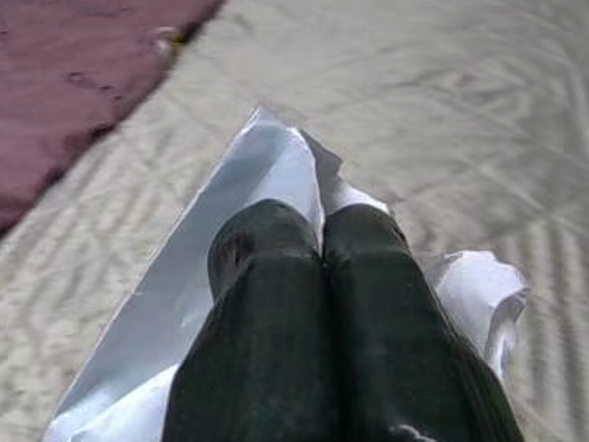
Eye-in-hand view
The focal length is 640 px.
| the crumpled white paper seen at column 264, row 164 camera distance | 4.6in |
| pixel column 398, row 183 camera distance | 27.5in |
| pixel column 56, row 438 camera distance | 4.1in |
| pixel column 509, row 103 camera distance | 32.1in |
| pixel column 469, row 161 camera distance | 28.5in |
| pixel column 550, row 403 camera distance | 19.2in |
